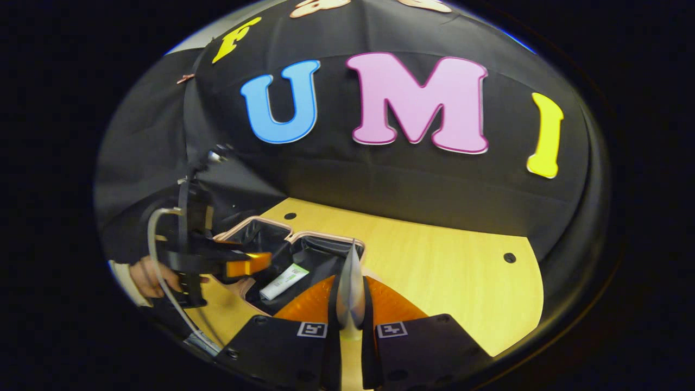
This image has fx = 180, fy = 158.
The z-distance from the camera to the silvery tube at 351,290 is 9.7 centimetres.
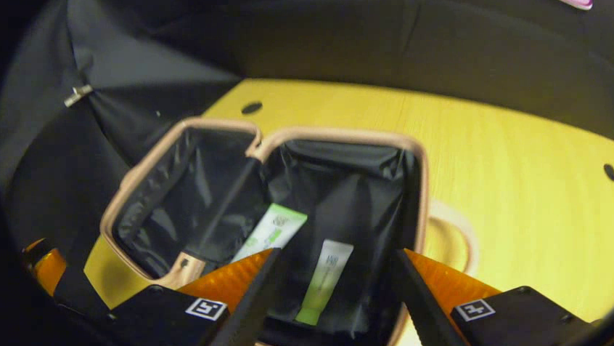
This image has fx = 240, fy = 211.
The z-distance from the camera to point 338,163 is 33.5 centimetres.
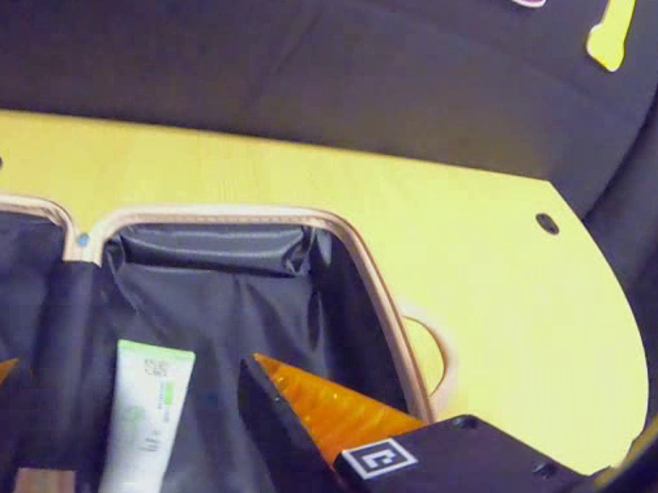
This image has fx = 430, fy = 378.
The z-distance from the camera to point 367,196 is 57.2 centimetres.
